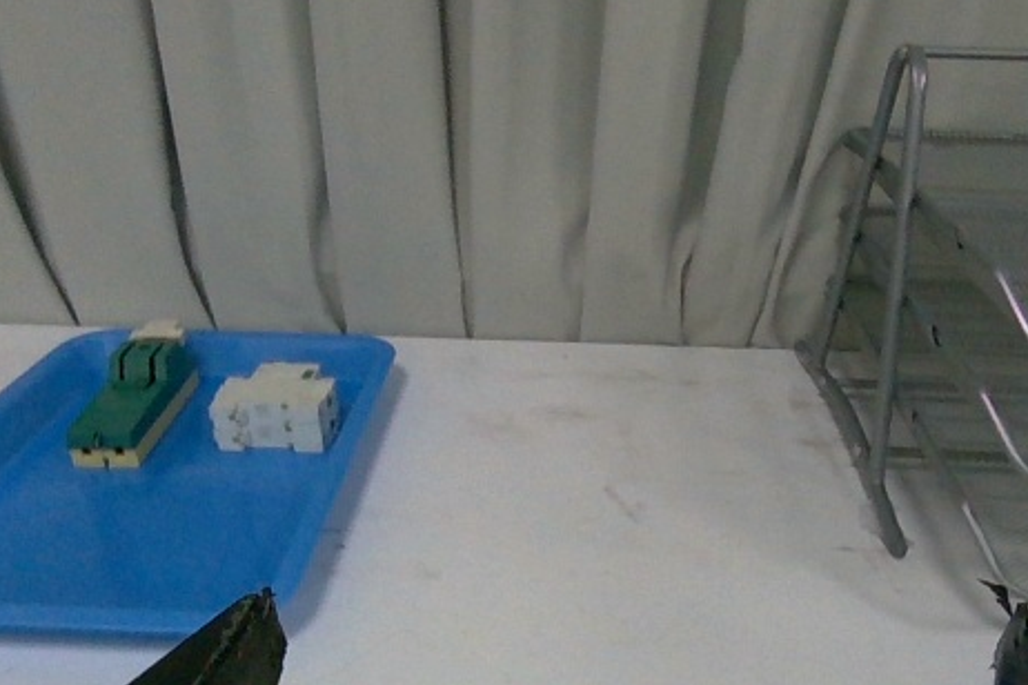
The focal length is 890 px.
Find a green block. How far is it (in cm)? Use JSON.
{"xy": [134, 405], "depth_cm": 60.6}
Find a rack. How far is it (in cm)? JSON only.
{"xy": [902, 314], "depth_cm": 54.1}
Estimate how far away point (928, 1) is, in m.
0.592
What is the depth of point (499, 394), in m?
0.687
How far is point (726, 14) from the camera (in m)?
0.612
